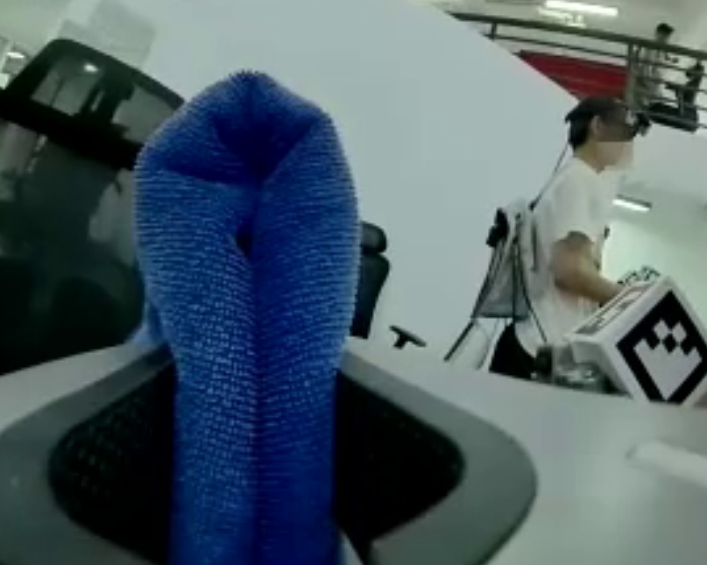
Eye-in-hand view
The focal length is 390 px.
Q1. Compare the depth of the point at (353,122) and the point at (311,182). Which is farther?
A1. The point at (353,122) lies farther out.

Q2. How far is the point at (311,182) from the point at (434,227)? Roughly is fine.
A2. Approximately 2.3 m.

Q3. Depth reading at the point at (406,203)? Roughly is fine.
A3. 2.4 m or so.

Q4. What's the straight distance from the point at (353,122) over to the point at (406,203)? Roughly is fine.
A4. 0.6 m

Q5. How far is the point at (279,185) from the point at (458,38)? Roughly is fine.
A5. About 2.7 m apart.

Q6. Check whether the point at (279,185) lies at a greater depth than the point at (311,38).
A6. no

